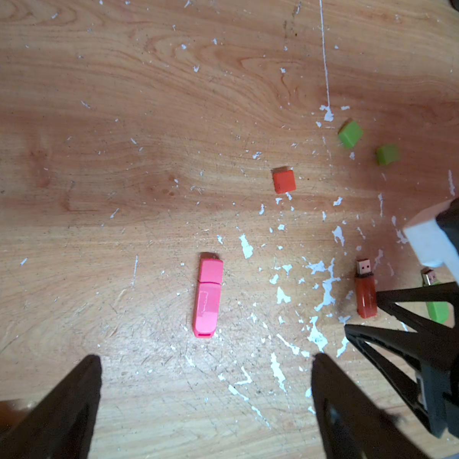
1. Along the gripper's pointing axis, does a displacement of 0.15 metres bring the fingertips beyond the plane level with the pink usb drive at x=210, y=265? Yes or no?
yes
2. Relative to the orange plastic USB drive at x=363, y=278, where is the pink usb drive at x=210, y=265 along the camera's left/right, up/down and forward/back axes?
0.149 metres to the left, 0.019 metres up, 0.044 metres back
